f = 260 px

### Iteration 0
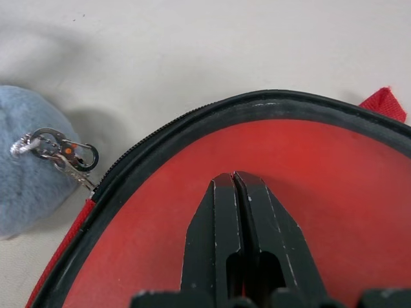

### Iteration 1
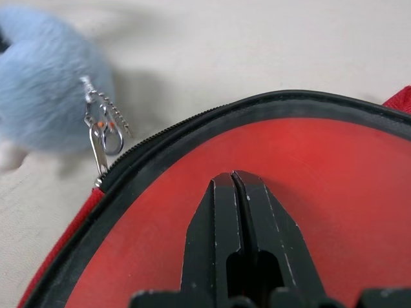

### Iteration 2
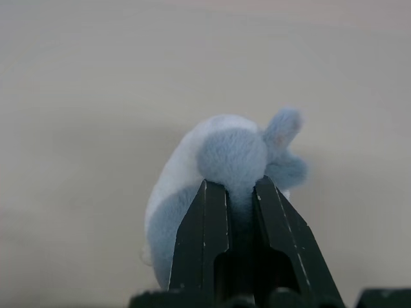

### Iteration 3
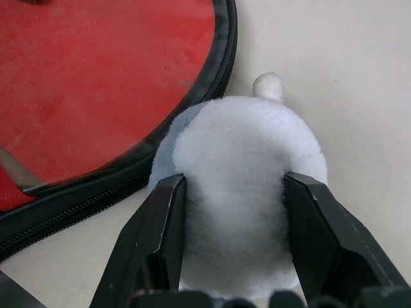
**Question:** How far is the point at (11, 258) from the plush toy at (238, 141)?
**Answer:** 4.9 in

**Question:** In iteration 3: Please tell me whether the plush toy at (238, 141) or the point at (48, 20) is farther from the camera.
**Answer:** the point at (48, 20)

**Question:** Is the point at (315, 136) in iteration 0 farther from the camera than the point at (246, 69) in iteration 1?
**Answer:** nope

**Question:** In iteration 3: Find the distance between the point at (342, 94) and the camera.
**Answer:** 6.8 in

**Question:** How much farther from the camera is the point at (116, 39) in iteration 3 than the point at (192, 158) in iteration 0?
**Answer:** 1.4 in

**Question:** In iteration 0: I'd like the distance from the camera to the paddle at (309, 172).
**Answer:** 4.3 in

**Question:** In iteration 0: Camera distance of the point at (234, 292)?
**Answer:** 2.4 in

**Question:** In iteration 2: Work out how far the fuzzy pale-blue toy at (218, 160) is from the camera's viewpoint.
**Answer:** 3.3 in

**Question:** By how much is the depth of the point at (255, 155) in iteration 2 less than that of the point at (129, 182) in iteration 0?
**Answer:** 1.1 in

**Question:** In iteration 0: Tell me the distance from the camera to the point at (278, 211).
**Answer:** 2.8 in

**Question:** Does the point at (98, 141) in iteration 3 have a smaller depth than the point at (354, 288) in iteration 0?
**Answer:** nope

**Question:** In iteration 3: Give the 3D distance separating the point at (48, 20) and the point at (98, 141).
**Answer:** 3.4 in

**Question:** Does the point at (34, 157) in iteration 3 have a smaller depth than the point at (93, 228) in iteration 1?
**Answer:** nope

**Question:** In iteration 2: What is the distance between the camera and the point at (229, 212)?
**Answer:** 2.9 in

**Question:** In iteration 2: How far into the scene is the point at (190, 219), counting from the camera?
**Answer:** 2.7 in

